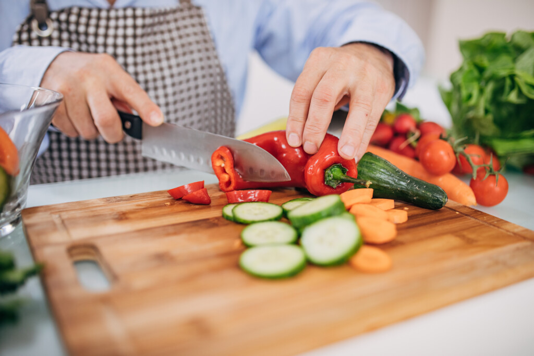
Say the depth of the kitchen knife. Measure in centimetres. Answer in a sentence. In camera coordinates, the kitchen knife has a depth of 52.5 cm.
How far into the scene is the cucumber slice at (272, 261), counting from the camera? Measure in centimetres. Answer in a sentence. Relative to the camera, the cucumber slice at (272, 261) sits at a depth of 36.9 cm.
I'd like the distance from the camera to the whole cucumber. Measure in centimetres. Answer in a sentence. In this image, the depth of the whole cucumber is roughly 48.2 cm.
the camera and the spot at (341, 290) less than 20 cm apart? No.
What is the depth value of the red bell pepper at (293, 166)? Measure in centimetres. Answer in a sentence. The red bell pepper at (293, 166) has a depth from the camera of 50.2 cm.
Which is further off, the spot at (338, 160) or the spot at (142, 274)? Answer in a sentence. Between the spot at (338, 160) and the spot at (142, 274), the more distant from the lens is the spot at (338, 160).
So how far away from us is the spot at (200, 260) in this picture? Measure in centimetres. Answer in a sentence. The depth of the spot at (200, 260) is 38.6 cm.
